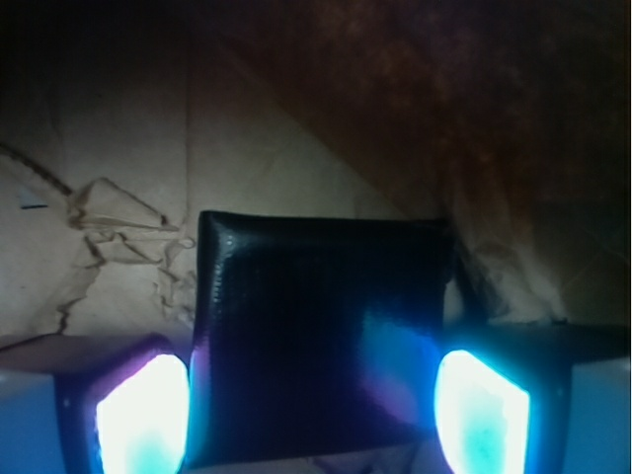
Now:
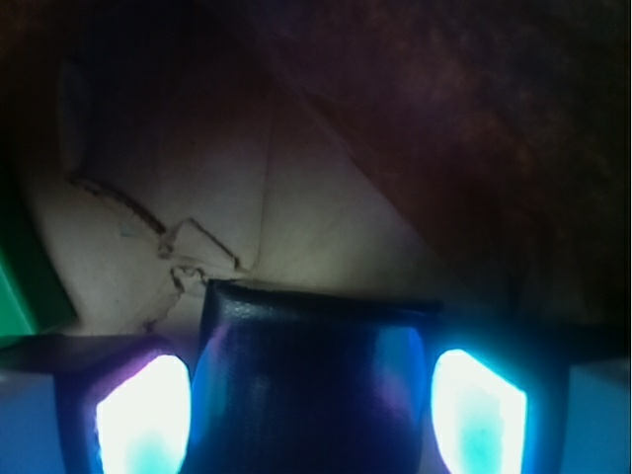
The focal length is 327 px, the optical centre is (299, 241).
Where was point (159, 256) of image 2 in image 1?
[69, 223]
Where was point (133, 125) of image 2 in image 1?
[30, 83]
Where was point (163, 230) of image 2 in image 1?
[71, 192]
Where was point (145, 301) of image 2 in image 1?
[57, 280]
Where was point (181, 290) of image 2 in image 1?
[99, 260]
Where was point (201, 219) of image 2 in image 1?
[117, 177]
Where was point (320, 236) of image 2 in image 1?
[254, 183]
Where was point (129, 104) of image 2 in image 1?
[25, 61]
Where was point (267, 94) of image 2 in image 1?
[179, 41]
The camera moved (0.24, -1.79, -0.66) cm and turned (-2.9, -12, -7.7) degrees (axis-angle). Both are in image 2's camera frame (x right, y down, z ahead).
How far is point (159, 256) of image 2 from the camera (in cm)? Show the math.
Same point in image 1: (69, 223)
Lens distortion: too large to triangulate
Depth by eye ≈ 8.9 cm
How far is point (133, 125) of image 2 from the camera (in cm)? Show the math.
Same point in image 1: (30, 83)
Lens distortion: too large to triangulate
Depth by eye ≈ 8.9 cm
